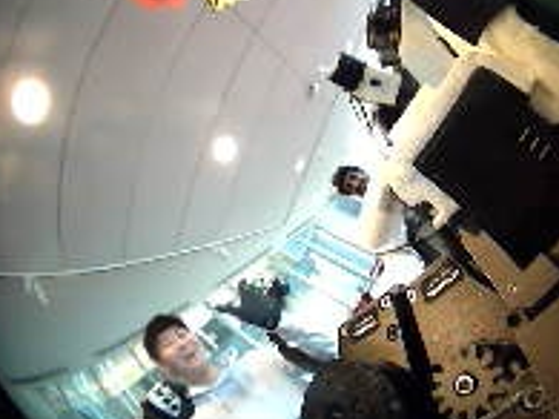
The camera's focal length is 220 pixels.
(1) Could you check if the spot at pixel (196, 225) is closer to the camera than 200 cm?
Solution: no
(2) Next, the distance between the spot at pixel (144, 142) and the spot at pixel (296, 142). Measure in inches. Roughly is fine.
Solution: 87 in
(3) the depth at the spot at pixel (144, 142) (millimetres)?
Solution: 1527 mm
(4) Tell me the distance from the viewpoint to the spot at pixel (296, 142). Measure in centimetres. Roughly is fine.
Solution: 322 cm
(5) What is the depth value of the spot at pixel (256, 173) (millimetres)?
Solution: 2839 mm
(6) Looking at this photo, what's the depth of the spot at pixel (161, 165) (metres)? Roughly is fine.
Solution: 1.76 m
